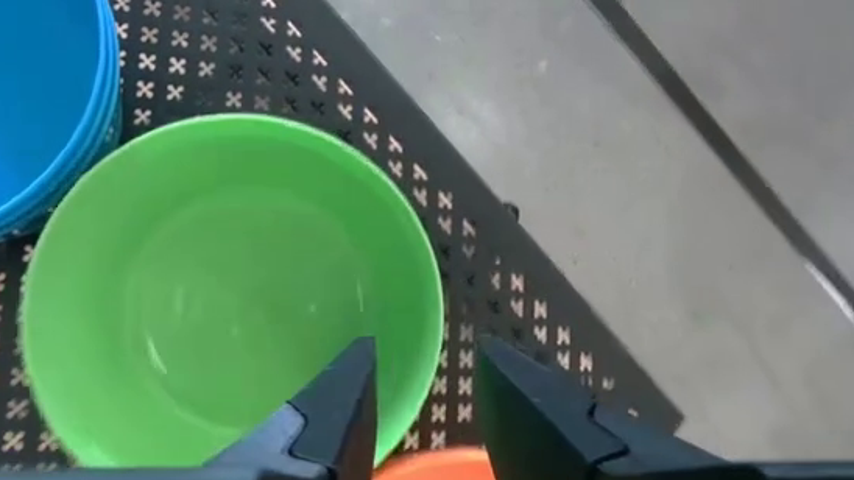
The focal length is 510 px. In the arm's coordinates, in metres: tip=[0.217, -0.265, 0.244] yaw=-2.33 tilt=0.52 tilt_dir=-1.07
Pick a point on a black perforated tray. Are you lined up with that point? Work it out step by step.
Black perforated tray: pixel (220, 55)
Going straight down, the gripper lands at: (382, 356)
Gap right in the picture ≈ -0.065 m
Gap up in the picture ≈ 0.121 m
Picture right, in the arm's axes = (cos(yaw), sin(yaw)) = (cos(-2.33), sin(-2.33)) = (-0.688, -0.725)
Picture up, in the arm's axes = (-sin(yaw), cos(yaw)) = (0.725, -0.688)
Move = gap right * picture right + gap up * picture up = -0.065 * (-0.688, -0.725) + 0.121 * (0.725, -0.688) = (0.132, -0.036) m
Goal = tip + move = (0.217, -0.265) + (0.132, -0.036) = (0.349, -0.301) m
Distance to move = sqrt(0.132^2 + (-0.036)^2) = 0.137 m
Lined up (within 0.02 m)? 0.137 >= 0.02, so no
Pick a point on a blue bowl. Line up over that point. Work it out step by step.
Blue bowl: pixel (2, 88)
Going straight down, the gripper lands at: (382, 356)
Gap right in the picture ≈ -0.139 m
Gap up in the picture ≈ 0.096 m
Picture right, in the arm's axes = (cos(yaw), sin(yaw)) = (cos(-2.33), sin(-2.33)) = (-0.688, -0.725)
Picture up, in the arm's axes = (-sin(yaw), cos(yaw)) = (0.725, -0.688)
Move = gap right * picture right + gap up * picture up = -0.139 * (-0.688, -0.725) + 0.096 * (0.725, -0.688) = (0.165, 0.035) m
Goal = tip + move = (0.217, -0.265) + (0.165, 0.035) = (0.382, -0.230) m
Distance to move = sqrt(0.165^2 + 0.035^2) = 0.169 m
Lined up before the move (within 0.02 m)? 0.169 >= 0.02, so no
